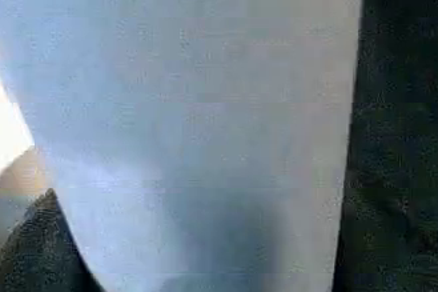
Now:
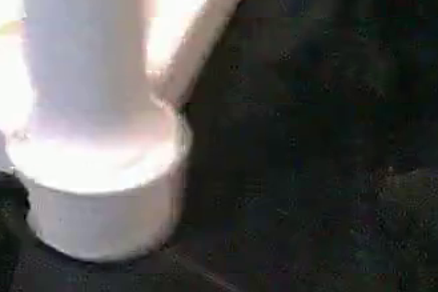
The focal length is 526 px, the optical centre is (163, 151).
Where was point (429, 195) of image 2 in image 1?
on the gripper
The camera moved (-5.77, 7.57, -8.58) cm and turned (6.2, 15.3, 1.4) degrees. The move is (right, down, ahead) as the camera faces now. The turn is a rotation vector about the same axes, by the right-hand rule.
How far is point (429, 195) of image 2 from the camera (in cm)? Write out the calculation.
In image 1: it moves with the camera, so can't triangulate
Depth ≈ 8.2 cm
